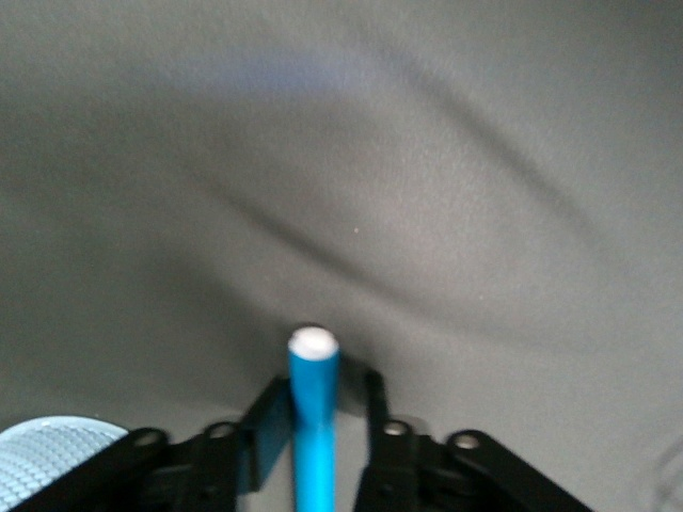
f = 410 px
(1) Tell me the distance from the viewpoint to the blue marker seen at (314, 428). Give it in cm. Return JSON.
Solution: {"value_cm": 14.8}
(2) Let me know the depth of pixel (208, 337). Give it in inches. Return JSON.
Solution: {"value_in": 5.9}
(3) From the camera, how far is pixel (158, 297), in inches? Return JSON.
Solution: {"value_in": 5.7}
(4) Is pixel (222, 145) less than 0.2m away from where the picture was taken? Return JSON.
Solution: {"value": true}
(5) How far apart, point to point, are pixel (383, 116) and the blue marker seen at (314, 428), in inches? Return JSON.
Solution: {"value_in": 4.3}
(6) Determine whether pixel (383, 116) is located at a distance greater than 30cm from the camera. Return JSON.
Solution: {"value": false}
